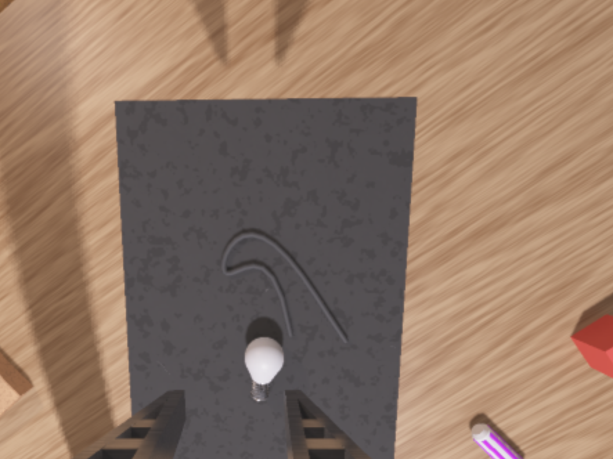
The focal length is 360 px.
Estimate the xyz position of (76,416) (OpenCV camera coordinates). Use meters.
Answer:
(-0.231, 0.187, 0.318)

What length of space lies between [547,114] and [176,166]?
31.6 cm

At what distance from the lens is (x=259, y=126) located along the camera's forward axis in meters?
0.322

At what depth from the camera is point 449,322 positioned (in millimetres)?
344

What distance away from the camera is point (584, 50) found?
343mm

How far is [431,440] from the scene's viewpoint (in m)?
0.348

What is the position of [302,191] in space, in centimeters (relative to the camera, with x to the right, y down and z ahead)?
(-0.7, -3.2, 32.8)

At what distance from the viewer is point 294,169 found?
0.326 meters

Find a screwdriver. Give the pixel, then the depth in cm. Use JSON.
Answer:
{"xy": [504, 455], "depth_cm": 33.5}

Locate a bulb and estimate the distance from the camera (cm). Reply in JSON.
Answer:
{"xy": [263, 365], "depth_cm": 29.6}

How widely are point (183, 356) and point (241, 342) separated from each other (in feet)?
0.191

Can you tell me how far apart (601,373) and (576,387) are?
0.025 meters

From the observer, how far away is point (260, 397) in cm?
30.7

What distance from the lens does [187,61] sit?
0.316 m

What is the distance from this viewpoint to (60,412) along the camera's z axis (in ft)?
1.037
